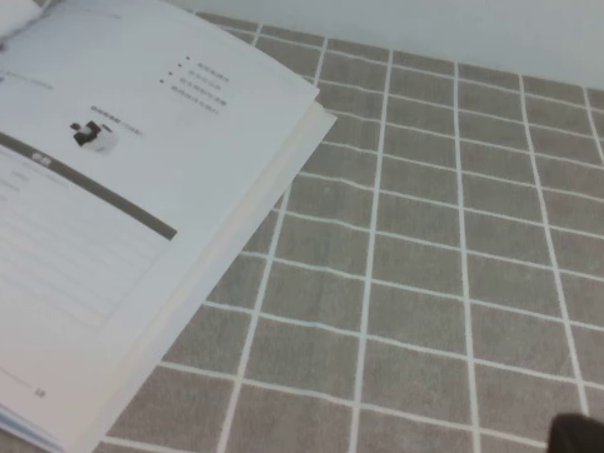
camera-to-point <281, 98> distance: 18.3 inches
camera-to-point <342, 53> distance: 22.1 inches
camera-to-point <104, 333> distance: 11.9 inches
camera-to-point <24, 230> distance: 12.6 inches
